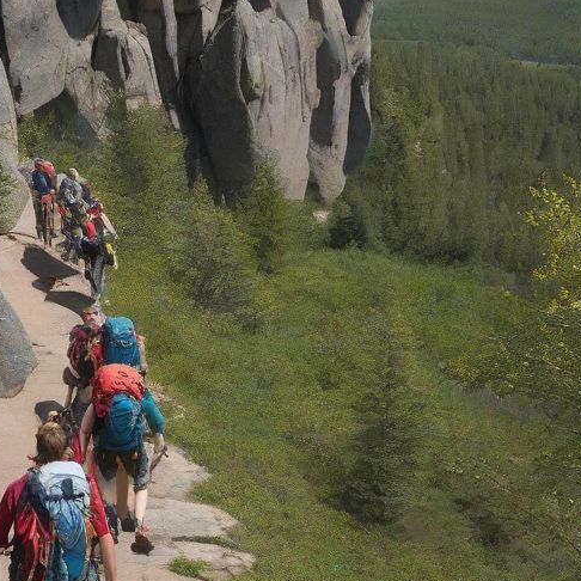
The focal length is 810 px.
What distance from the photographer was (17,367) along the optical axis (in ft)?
41.8

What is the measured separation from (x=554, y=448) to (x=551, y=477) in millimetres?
1072

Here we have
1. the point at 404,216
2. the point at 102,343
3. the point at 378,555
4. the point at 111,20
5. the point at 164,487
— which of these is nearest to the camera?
the point at 102,343

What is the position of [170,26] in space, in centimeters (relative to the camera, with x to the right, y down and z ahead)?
(-591, -1289, 3916)

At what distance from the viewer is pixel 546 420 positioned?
19.6 m

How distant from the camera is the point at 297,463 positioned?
58.3 ft

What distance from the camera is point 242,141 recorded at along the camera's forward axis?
42.9m

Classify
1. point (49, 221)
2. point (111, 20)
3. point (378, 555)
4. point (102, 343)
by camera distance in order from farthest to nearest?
point (111, 20)
point (49, 221)
point (378, 555)
point (102, 343)

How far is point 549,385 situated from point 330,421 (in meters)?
7.59

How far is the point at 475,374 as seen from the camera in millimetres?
16325

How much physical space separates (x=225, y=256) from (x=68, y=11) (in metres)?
13.0

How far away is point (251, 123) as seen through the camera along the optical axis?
4256cm

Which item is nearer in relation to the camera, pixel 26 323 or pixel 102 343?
pixel 102 343

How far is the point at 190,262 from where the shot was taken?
2642 centimetres

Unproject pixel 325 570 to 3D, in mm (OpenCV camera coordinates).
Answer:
(502, 4226, 12419)

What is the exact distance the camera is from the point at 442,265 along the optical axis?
5301 centimetres

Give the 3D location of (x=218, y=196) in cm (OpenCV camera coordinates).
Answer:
(-400, -511, 4392)

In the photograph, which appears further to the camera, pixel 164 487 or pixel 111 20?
pixel 111 20

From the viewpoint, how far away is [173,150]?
3362 cm

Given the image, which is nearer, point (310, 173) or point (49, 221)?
point (49, 221)

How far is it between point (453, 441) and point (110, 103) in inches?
836

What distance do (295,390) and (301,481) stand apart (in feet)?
20.7

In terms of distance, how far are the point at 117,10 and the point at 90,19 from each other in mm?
3560
